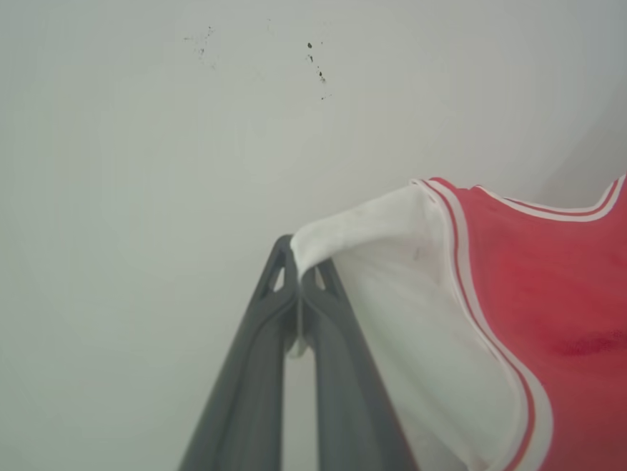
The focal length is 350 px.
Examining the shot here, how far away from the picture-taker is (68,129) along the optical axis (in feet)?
0.987

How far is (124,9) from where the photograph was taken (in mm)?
295

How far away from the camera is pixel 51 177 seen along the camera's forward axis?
304mm

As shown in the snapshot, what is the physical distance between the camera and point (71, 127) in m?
0.301

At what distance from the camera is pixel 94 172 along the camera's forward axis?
1.027 ft

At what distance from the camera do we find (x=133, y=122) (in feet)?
1.034

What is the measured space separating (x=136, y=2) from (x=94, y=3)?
0.118ft

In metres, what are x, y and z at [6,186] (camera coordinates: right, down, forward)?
(-0.266, -0.042, 0.293)

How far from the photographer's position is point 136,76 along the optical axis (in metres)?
0.309

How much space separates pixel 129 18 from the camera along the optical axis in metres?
0.298

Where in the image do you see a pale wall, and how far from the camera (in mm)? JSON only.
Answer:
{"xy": [69, 152], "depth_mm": 304}

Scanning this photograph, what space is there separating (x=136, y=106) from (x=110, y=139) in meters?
0.039

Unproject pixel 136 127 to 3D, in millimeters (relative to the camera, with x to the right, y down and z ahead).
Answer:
(-163, -100, 316)

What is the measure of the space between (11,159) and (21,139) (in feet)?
0.061
